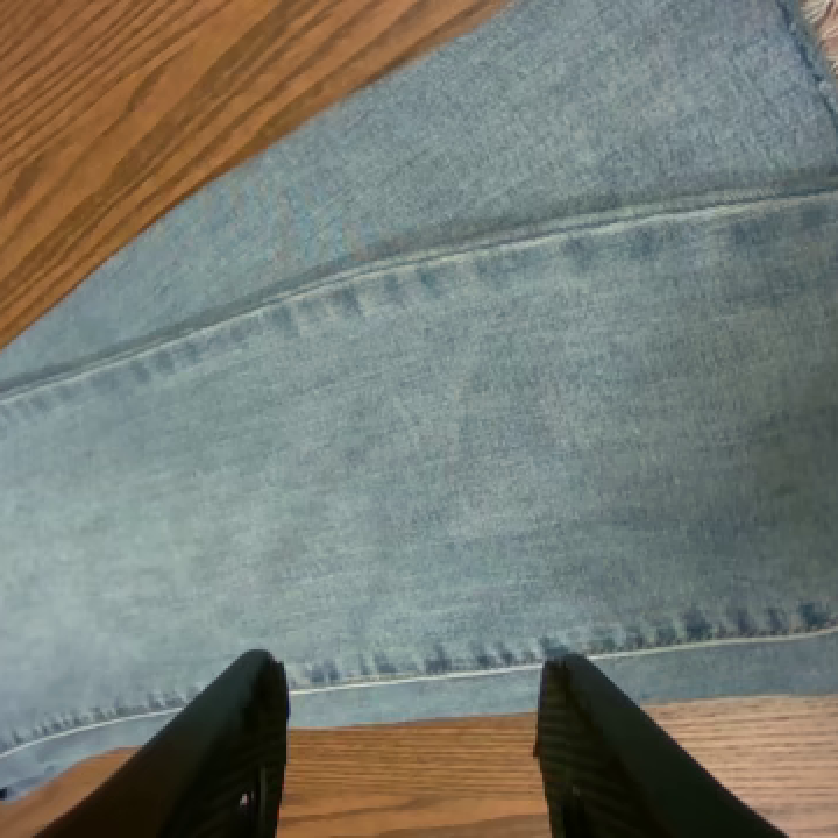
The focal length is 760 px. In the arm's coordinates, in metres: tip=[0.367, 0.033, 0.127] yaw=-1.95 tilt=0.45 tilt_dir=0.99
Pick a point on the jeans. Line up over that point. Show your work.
Jeans: pixel (538, 382)
Where the gripper would land: (621, 392)
Error right in the picture: about -0.024 m
Error up in the picture: about 0.000 m
Picture right, in the arm's axes = (cos(yaw), sin(yaw)) = (cos(-1.95), sin(-1.95)) = (-0.370, -0.929)
Picture up, in the arm's axes = (-sin(yaw), cos(yaw)) = (0.929, -0.370)
Move = error right * picture right + error up * picture up = -0.024 * (-0.370, -0.929) + 0.000 * (0.929, -0.370) = (0.009, 0.022) m
New position = tip + move = (0.367, 0.033) + (0.009, 0.022) = (0.376, 0.055) m
Length of the move = sqrt(0.009^2 + 0.022^2) = 0.024 m
Lined up already (within 0.02 m)? 0.024 >= 0.02, so no
